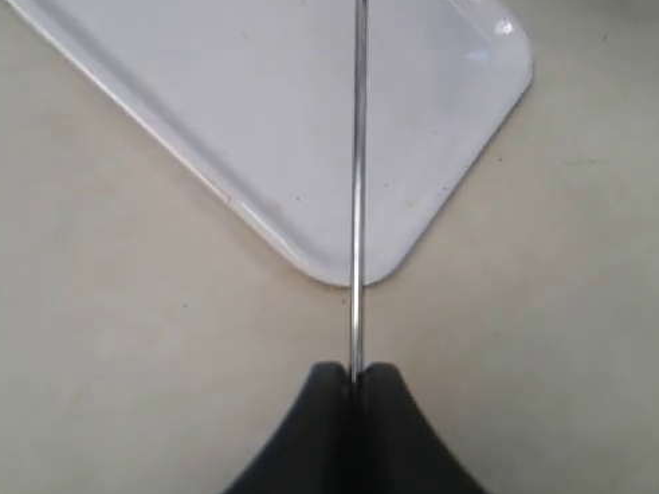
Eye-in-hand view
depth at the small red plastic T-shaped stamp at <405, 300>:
small red plastic T-shaped stamp not visible
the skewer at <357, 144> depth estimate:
269 mm
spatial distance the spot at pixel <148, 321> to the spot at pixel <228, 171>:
61 mm
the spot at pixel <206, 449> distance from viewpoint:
203 mm
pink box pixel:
no pink box visible
